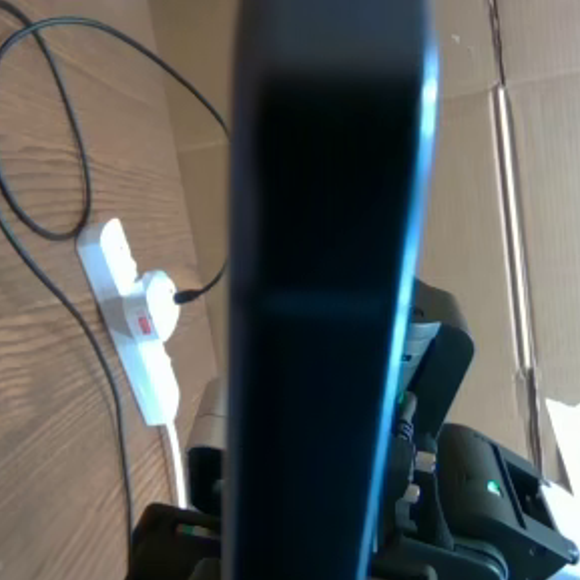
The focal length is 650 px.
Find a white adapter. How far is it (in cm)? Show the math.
Pixel: (133, 298)
Endpoints: (111, 333), (178, 307)
Apparent size = √((178 − 111)² + (333 − 307)²) = 72 px
Real size ≈ 6.5 cm
Distance from the camera = focal length × real size / apparent size = 650 × 6.5 / 72 = 58.7 cm
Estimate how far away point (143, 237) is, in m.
0.73
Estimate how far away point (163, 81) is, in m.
0.92
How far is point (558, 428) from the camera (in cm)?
93.9
